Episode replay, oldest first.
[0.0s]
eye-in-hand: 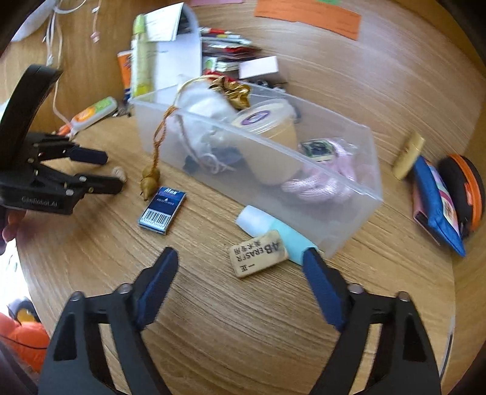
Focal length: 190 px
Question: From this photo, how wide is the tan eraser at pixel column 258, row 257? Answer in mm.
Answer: 24

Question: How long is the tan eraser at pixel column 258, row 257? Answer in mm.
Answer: 40

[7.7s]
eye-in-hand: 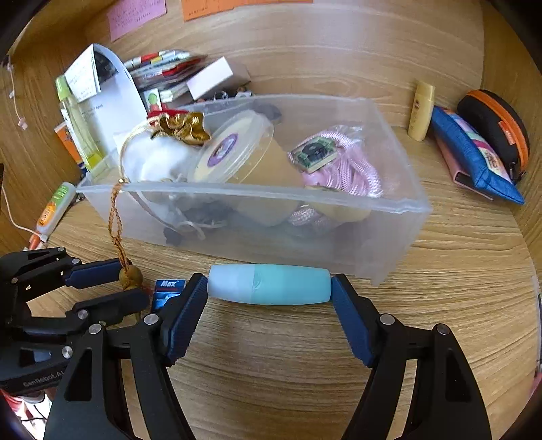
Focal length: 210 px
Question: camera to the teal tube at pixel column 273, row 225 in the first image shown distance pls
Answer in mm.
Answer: 148

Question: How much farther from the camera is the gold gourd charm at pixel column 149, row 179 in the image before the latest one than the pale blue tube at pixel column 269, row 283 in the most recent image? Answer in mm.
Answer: 55

